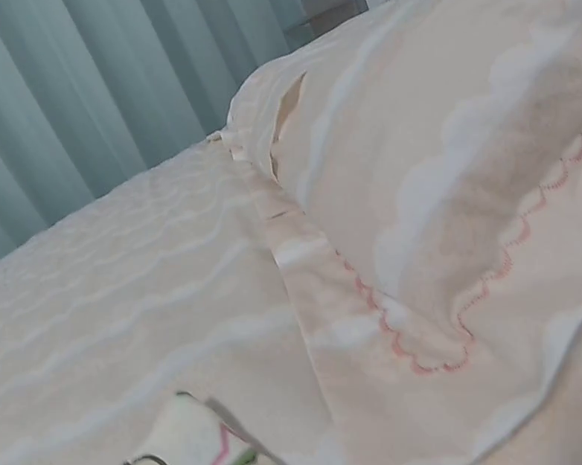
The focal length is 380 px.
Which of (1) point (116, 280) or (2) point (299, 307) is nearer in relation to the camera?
(2) point (299, 307)

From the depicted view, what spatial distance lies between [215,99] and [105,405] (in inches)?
46.09

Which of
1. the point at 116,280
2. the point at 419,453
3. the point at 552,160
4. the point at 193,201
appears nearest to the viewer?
the point at 419,453

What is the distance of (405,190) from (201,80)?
1.184 m

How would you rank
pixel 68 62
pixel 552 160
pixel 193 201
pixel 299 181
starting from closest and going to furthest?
pixel 552 160, pixel 299 181, pixel 193 201, pixel 68 62

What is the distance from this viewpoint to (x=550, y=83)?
4.79 inches

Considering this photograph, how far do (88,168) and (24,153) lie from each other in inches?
8.32

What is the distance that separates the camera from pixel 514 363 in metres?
0.095

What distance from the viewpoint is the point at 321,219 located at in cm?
18.6

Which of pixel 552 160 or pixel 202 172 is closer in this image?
pixel 552 160

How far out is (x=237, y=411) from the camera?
0.428 feet

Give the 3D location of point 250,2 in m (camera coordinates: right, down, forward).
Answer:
(-0.130, -0.727, 1.150)

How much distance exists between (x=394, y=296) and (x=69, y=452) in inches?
6.41

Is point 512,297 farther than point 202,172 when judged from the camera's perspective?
No

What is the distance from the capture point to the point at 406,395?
109 millimetres

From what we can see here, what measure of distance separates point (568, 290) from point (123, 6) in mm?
1291

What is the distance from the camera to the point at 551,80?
0.122 metres

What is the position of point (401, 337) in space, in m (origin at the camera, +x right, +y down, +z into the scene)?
(0.039, 0.036, 0.129)

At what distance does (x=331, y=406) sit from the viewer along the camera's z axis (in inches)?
4.60

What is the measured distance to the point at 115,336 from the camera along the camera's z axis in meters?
0.225

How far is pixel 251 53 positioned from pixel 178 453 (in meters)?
1.274

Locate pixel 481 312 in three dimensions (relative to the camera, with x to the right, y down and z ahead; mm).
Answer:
(60, 24, 110)

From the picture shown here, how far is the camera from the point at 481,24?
0.141 metres
